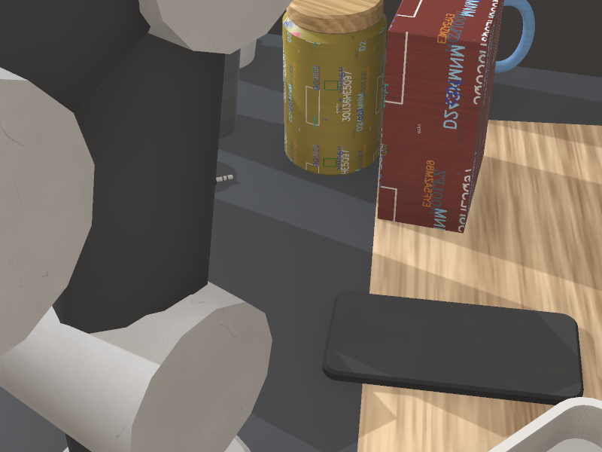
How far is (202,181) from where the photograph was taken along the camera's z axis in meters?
0.374

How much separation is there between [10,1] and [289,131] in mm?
500

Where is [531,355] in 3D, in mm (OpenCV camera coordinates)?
(143, 80, 606)

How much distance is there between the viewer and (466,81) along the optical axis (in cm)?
64.0

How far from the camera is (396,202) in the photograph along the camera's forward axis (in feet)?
2.343

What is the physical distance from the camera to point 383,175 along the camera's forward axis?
0.703m

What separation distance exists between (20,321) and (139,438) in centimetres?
11.7

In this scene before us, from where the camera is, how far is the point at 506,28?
3.545ft

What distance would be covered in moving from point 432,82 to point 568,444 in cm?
24.6

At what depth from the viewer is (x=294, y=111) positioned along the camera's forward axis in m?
0.747

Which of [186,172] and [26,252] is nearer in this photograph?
[26,252]

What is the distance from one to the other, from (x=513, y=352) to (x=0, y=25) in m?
0.423

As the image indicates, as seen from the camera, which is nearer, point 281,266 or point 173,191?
point 173,191

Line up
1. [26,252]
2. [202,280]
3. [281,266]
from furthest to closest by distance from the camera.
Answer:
[281,266] > [202,280] > [26,252]

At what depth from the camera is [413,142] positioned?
0.679 metres

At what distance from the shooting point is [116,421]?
37.9cm

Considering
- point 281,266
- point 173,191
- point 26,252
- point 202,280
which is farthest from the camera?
point 281,266

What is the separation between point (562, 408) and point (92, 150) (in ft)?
1.043

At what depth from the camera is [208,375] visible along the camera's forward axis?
405mm

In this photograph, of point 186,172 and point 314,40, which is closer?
point 186,172

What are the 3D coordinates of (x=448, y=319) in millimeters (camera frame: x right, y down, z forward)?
(95, 61, 631)

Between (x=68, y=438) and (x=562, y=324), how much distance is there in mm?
331

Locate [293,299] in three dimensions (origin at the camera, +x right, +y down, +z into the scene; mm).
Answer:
(-5, 50, 660)
